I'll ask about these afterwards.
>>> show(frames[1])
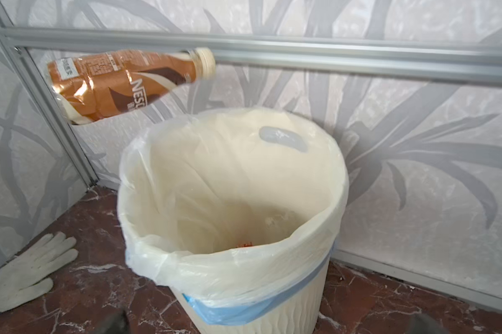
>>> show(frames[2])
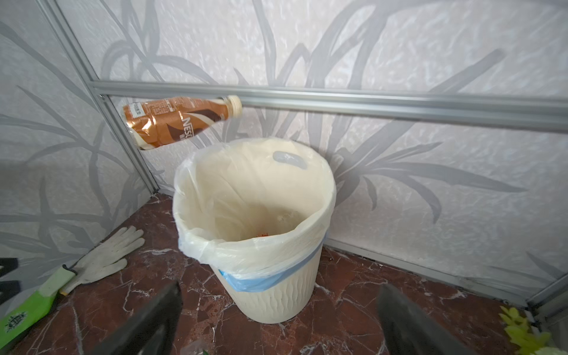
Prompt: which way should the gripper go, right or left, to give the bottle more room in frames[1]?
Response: right

